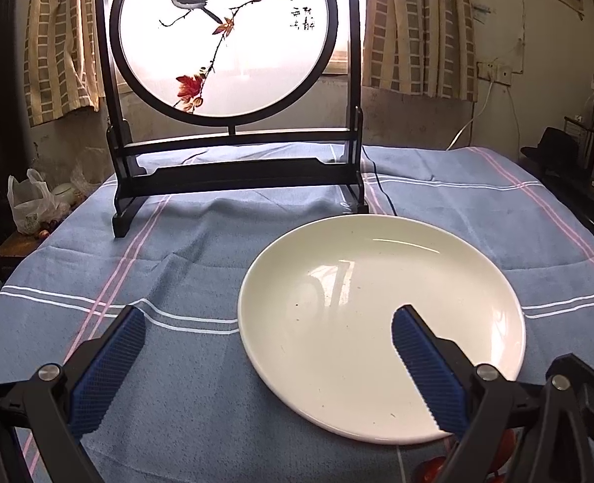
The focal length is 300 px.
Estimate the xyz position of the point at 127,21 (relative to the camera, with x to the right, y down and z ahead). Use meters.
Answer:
(-0.210, -0.280, 0.266)

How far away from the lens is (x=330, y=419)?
16.3 centimetres

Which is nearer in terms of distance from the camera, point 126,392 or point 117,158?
point 126,392

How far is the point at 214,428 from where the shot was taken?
0.578ft

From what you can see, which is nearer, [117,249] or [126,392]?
[126,392]

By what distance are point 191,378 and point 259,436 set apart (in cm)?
7.1

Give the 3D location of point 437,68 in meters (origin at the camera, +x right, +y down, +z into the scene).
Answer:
(0.470, -0.544, 0.793)

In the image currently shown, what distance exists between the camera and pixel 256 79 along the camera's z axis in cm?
35.3

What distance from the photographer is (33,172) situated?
0.774 metres

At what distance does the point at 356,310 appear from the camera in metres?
0.268

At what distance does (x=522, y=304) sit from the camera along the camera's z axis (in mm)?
264

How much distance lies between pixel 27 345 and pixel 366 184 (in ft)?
1.735

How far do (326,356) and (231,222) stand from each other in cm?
23.4

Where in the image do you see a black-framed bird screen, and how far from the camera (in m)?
(231, 63), 0.334 m

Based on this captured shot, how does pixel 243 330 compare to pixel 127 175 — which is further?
pixel 127 175

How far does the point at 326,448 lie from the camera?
16.9 cm

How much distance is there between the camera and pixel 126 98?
0.948 m

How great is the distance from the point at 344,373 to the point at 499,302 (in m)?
0.165

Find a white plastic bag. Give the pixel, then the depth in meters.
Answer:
(30, 201), 0.790 meters
